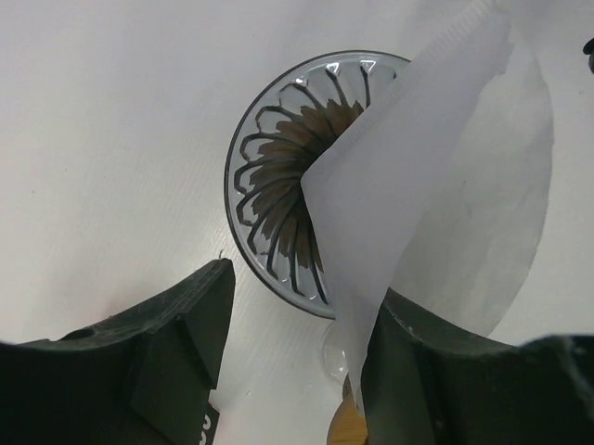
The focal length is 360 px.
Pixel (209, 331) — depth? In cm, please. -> Looks like 11.2 cm.
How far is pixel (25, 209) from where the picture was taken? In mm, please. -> Estimated at 328 mm.
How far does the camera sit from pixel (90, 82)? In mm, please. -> 322 mm, roughly.
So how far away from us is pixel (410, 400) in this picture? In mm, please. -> Estimated at 64 mm.
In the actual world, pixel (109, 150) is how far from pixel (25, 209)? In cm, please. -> The distance is about 9.4 cm.
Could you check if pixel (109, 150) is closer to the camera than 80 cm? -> Yes.
